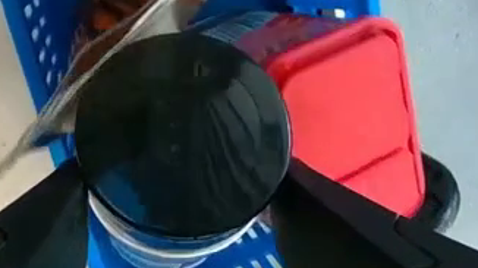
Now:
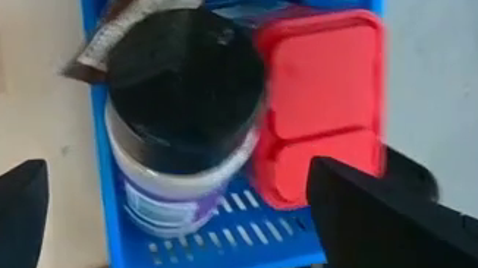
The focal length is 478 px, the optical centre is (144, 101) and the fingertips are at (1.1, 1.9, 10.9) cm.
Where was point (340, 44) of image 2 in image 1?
[359, 63]
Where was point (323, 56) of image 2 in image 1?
[342, 82]
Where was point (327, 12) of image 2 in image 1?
[334, 28]
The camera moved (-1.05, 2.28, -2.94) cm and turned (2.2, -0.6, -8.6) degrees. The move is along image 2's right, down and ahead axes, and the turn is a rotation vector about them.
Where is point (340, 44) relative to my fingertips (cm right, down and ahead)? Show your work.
In image 1: (359, 63)
Lens distortion: small
Corrected for the turn = (359, 63) rotated by (-2.2, 0.6, 8.6) degrees = (367, 114)
Parallax in y = 114 − 44 = 70 px
Pixels from centre = 114 − 101 = 13 px
Depth = (focal length × move down − pixels from centre × move ahead) ÷ parallax = (478 × 2.28 − 13 × (-2.94)) ÷ 70 = (1089.84 − (-38.22)) ÷ 70 = 1128.06 ÷ 70 = 16.1 cm
Right of the camera = (x − centre x) × depth ÷ focal length = (340 − 144) × 16.1 ÷ 478 = 6.6 cm
Down from the camera = (y − centre y) × depth ÷ focal length = (44 − 101) × 16.1 ÷ 478 = -1.9 cm
Offset = (right, down, depth) − fingertips = (6.6, -1.9, 16.1) − (1.1, 1.9, 10.9) = (5.5, -3.8, 5.2) cm
Between the fingers? no
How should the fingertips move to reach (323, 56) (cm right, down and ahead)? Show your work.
In image 1: (342, 82)
Lens distortion: small
Corrected for the turn = (342, 82) rotated by (-2.2, 0.6, 8.6) degrees = (347, 131)
Parallax in y = 131 − 56 = 75 px
Pixels from centre = 131 − 101 = 30 px
Depth = (focal length × move down − pixels from centre × move ahead) ÷ parallax = (478 × 2.28 − 30 × (-2.94)) ÷ 75 = (1089.84 − (-88.2)) ÷ 75 = 1178.04 ÷ 75 = 15.7 cm
Right of the camera = (x − centre x) × depth ÷ focal length = (323 − 144) × 15.7 ÷ 478 = 5.9 cm
Down from the camera = (y − centre y) × depth ÷ focal length = (56 − 101) × 15.7 ÷ 478 = -1.5 cm
Offset = (right, down, depth) − fingertips = (5.9, -1.5, 15.7) − (1.1, 1.9, 10.9) = (4.8, -3.4, 4.8) cm
Between the fingers? no
